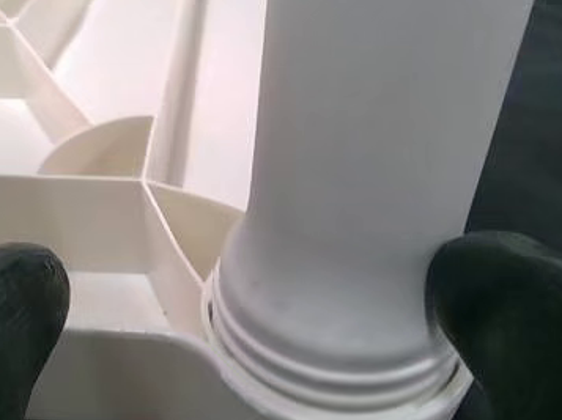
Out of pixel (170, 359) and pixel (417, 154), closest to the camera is pixel (417, 154).
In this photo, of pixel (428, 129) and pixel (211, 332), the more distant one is pixel (211, 332).
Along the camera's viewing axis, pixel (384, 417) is 4 inches out.
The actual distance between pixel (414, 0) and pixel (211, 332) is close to 3 inches.
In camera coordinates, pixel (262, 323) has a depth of 4 inches.
